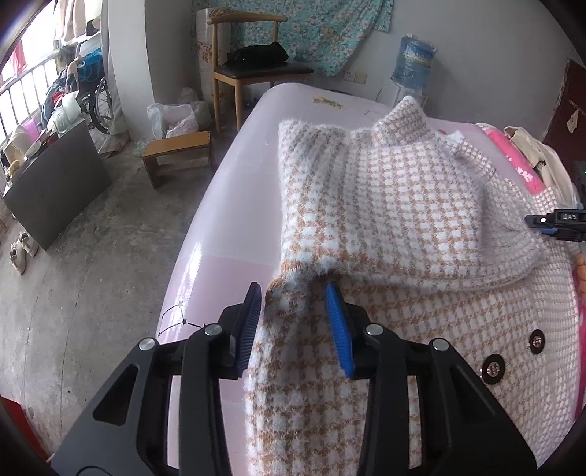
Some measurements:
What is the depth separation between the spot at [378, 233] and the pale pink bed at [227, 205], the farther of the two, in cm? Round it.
My estimate is 4 cm.
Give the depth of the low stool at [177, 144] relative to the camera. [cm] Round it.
Somewhere near 75 cm.
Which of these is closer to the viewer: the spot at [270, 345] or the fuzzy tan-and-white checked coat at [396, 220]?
I'd say the spot at [270, 345].
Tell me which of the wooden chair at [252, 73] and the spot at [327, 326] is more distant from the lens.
That would be the wooden chair at [252, 73].
